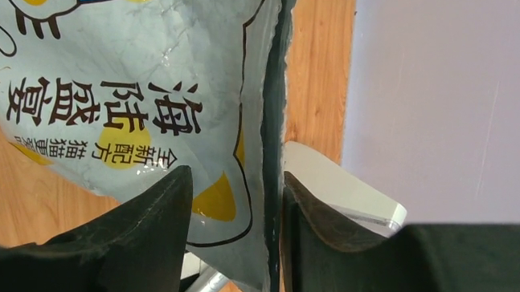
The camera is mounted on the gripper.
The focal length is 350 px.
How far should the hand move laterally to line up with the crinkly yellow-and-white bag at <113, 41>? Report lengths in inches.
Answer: Just about 2.0 in left.
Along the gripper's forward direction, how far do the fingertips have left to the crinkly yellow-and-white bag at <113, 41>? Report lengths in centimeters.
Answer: 4.4 cm along the approach axis.
